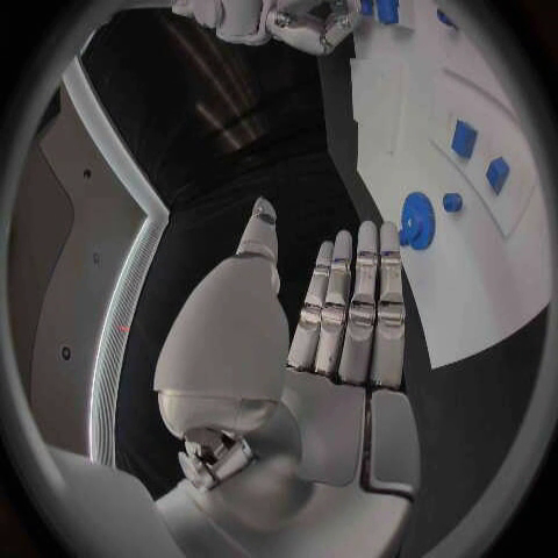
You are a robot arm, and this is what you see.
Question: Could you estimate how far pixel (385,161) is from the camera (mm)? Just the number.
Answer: 204

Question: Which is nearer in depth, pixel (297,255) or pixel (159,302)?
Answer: pixel (297,255)

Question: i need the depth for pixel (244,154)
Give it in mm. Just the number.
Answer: 1114

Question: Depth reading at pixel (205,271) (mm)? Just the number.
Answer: 977

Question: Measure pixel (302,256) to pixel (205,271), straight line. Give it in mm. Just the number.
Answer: 641

